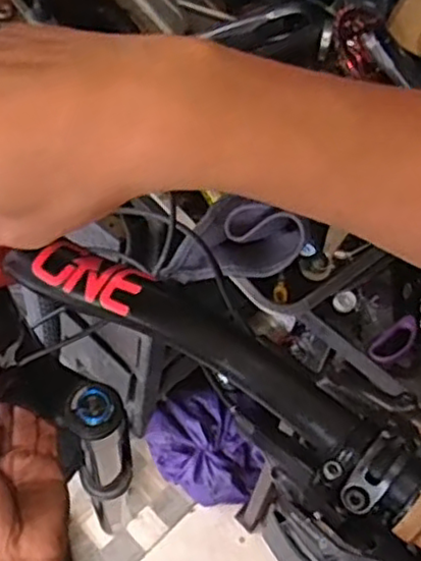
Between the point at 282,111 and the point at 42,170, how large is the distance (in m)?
0.089

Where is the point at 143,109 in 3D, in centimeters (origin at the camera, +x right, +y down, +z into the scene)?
(-2.4, -6.0, 23.9)

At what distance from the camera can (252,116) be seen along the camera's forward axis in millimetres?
244

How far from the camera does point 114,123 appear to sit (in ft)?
0.781

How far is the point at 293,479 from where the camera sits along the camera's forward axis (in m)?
0.311

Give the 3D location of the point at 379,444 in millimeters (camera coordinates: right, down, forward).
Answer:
(70, 68, 288)

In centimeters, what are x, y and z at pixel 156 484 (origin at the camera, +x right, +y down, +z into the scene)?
(-11.8, 43.8, 147.3)

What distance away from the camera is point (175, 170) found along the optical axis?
24.6 centimetres

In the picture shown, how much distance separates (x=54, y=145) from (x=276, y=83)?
84mm

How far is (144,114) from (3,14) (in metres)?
0.859

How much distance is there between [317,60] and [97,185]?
0.668 m

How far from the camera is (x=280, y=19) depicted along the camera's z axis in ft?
2.790

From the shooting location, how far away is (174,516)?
56.51 inches

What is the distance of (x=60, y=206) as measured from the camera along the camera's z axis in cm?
25.1

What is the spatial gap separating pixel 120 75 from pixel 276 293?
0.435 m

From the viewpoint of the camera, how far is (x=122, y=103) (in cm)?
23.8

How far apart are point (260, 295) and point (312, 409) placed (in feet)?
1.106

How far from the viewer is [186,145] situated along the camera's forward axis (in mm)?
242
